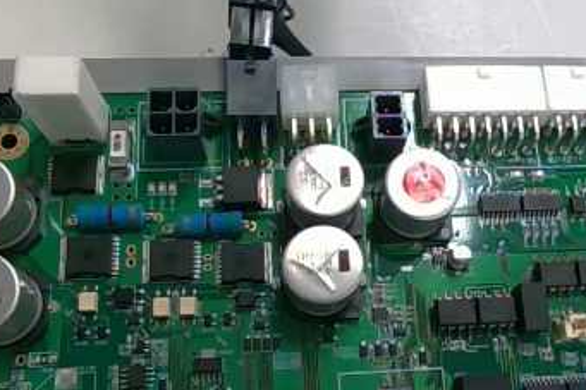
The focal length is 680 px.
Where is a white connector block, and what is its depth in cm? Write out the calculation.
Position in the image: (59, 102)
Edges: (18, 100), (103, 100)
Size in the image = 103 - 18 = 85 px
Real size ~ 1.9 cm
Depth = focal length * real size / size in the image = 680 * 1.9 / 85 = 15.2 cm
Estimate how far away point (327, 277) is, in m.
0.14
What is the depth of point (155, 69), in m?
0.17
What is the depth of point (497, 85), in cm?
17.1
